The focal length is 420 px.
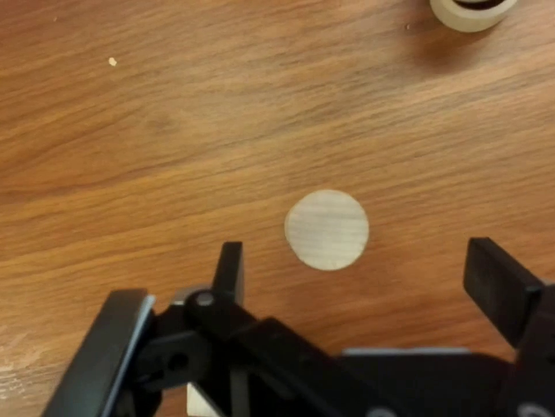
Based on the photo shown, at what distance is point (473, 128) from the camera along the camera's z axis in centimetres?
20.4

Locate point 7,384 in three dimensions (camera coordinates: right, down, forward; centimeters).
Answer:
(-15.6, 10.2, 24.9)

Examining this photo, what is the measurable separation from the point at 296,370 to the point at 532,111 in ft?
0.605

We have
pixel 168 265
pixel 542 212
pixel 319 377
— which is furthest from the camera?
pixel 168 265

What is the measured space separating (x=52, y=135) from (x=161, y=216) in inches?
3.29

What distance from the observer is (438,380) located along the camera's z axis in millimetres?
86

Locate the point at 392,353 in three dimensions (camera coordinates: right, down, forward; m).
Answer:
(0.026, 0.033, 0.096)

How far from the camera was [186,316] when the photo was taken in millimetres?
111

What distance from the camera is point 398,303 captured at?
208 mm

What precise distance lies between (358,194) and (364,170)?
0.013m

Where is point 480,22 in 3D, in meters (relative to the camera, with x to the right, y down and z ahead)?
(0.095, -0.087, 0.198)

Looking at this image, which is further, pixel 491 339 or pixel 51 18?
pixel 51 18

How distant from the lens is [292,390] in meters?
0.077

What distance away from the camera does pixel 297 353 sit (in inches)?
3.35

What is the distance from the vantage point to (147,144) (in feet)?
0.781

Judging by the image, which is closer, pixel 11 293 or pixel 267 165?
pixel 267 165

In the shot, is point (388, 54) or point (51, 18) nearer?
point (388, 54)

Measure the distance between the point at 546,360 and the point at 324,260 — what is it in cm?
13.6

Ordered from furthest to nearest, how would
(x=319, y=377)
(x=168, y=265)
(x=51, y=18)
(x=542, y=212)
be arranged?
(x=51, y=18), (x=168, y=265), (x=542, y=212), (x=319, y=377)

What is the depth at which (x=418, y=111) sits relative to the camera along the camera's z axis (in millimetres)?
210

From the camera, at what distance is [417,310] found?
206mm

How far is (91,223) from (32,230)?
38 millimetres

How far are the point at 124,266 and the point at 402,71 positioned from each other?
18.0 cm
